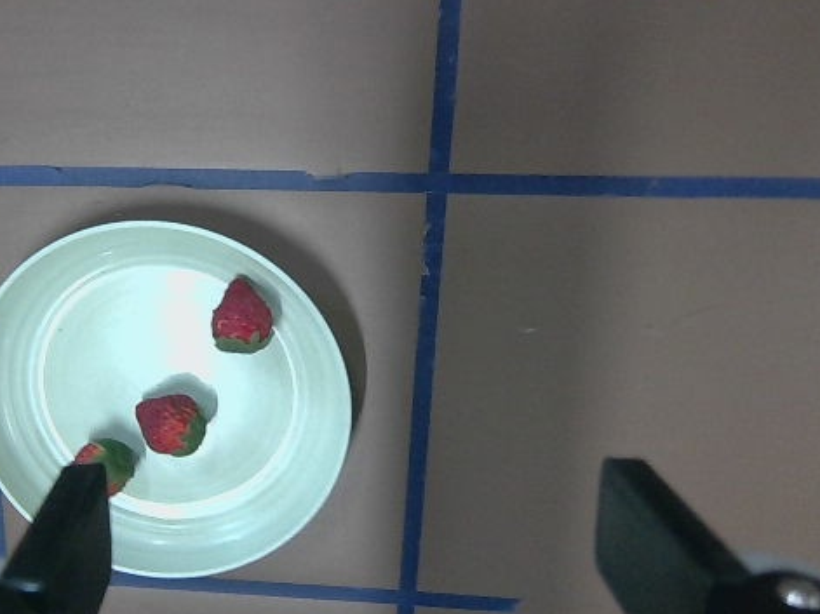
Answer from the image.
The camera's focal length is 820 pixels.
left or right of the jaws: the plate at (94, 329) Hmm, left.
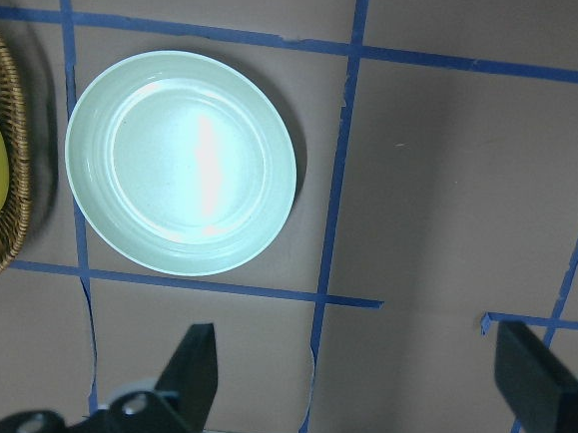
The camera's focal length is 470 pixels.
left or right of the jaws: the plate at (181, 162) Hmm, left.
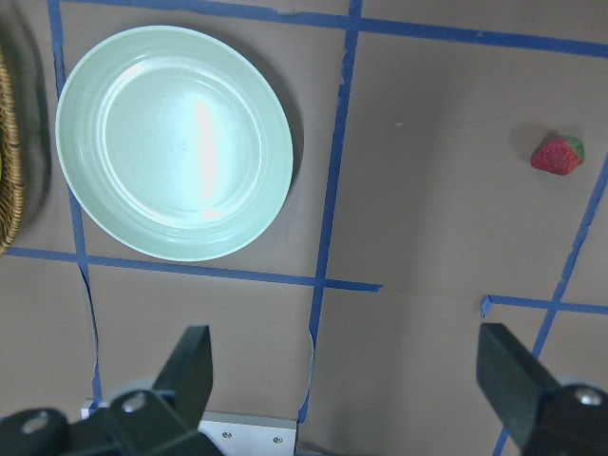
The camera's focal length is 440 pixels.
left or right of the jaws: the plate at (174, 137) Hmm, left.
